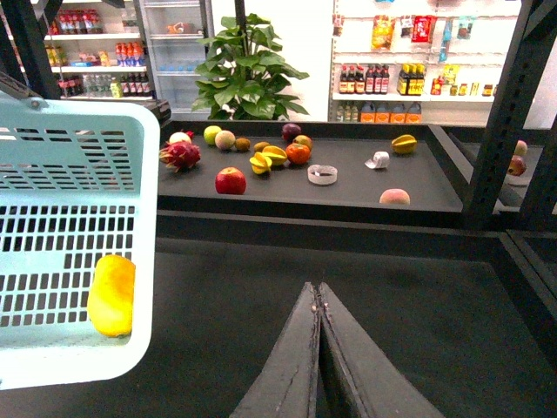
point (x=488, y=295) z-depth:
69 cm.
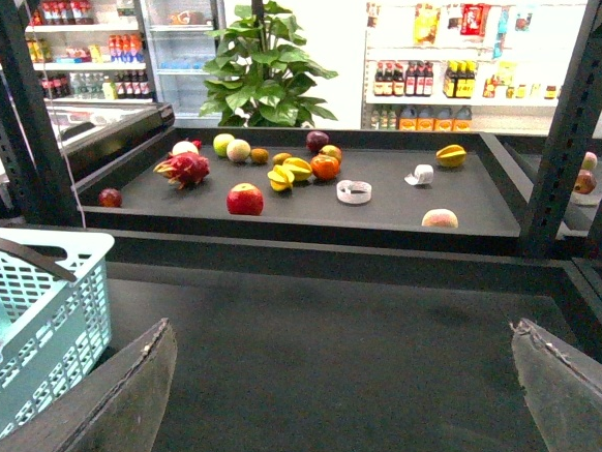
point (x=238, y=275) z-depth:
85 cm.
